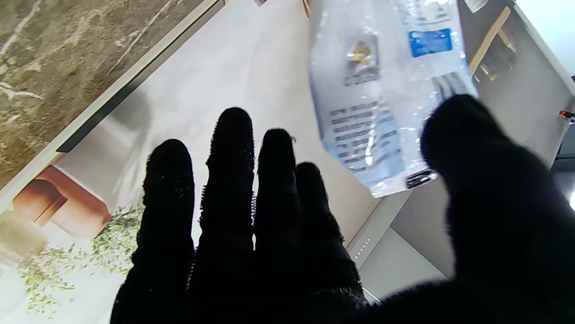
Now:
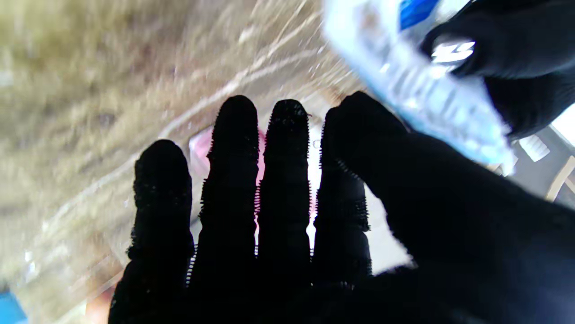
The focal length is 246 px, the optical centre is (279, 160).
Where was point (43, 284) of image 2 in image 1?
out of view
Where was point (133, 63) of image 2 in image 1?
out of view
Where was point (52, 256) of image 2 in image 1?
out of view
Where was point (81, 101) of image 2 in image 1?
out of view
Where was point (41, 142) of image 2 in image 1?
out of view
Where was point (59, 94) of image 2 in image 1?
out of view
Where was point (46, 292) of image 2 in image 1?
out of view
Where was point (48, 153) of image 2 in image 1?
out of view
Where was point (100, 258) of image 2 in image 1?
out of view
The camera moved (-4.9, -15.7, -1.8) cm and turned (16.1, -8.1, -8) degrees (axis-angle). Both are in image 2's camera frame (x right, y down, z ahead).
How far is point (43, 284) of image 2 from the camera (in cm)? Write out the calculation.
In image 1: out of view, so can't triangulate
Depth by eye ~ 22.3 cm
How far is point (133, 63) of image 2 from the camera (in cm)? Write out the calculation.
In image 1: out of view, so can't triangulate
Depth by eye ~ 9.5 cm
